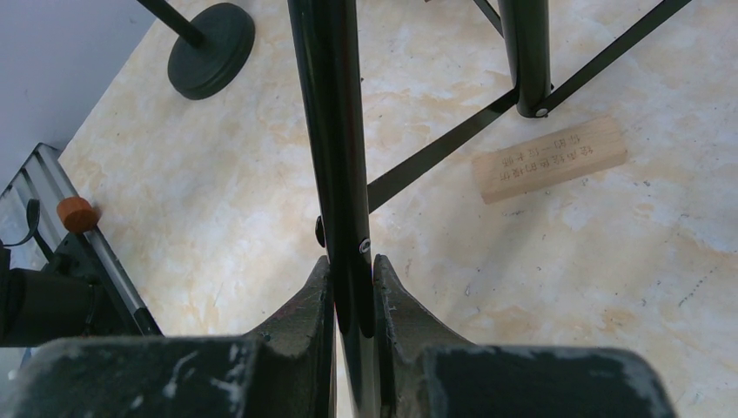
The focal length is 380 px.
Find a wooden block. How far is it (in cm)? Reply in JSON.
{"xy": [580, 150], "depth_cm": 19.7}
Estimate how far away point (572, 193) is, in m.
0.21
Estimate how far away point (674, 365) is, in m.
0.17
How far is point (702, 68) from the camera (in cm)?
19.7
